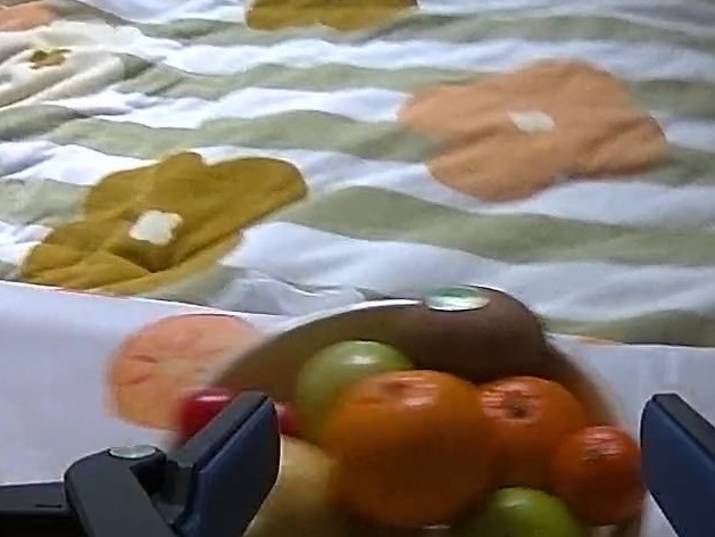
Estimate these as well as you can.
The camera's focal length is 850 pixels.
Operator: Please report the distance between the lens and the kiwi. Report lengths in inches. No need to be exact.
Robot: About 14 inches.
Operator: teleop here, will the tangerine at (413, 446) fit between the pads at 1.2 inches open?
Robot: No.
